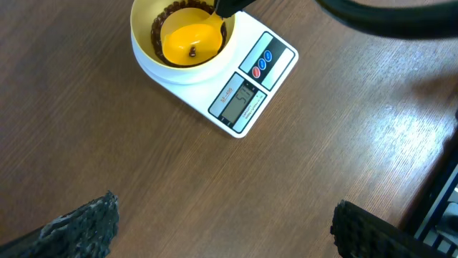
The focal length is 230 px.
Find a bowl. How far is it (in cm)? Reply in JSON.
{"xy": [182, 74], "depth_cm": 29.0}
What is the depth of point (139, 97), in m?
0.338
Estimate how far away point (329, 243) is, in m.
0.320
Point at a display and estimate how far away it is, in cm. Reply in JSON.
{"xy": [239, 102], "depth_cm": 31.9}
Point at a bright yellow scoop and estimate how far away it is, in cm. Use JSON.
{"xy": [191, 38], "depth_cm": 23.5}
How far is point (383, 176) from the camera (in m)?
0.330
